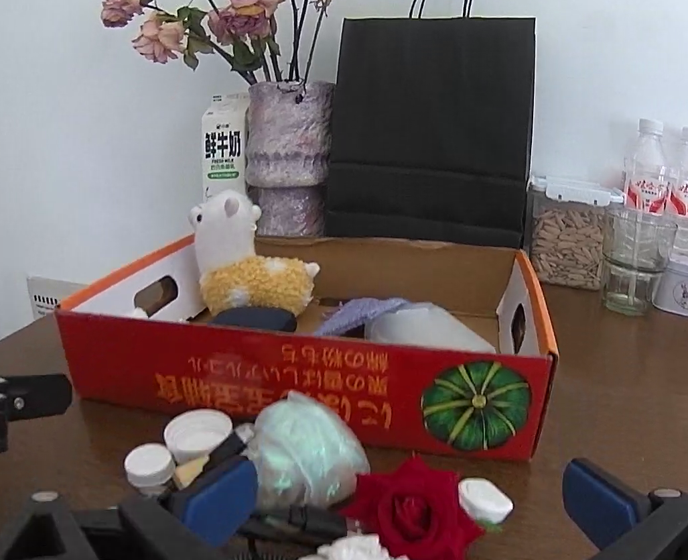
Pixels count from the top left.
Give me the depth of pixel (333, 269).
19.3 inches
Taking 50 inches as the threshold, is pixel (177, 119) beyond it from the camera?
No
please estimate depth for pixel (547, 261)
22.5 inches
